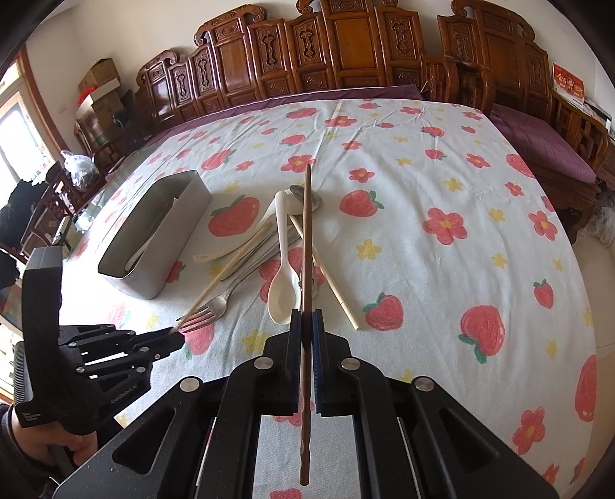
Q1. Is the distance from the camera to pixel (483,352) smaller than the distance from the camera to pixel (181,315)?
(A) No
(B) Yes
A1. B

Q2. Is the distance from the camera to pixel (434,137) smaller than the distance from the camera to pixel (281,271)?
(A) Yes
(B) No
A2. B

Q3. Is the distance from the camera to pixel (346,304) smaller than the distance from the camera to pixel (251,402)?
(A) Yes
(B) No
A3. B

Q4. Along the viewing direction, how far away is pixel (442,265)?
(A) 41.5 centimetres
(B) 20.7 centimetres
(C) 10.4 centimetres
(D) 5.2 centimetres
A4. B

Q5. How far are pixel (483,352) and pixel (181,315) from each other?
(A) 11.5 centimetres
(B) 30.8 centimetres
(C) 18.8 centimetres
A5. B

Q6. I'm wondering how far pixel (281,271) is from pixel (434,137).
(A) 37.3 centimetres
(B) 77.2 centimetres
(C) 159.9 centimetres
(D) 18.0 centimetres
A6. A

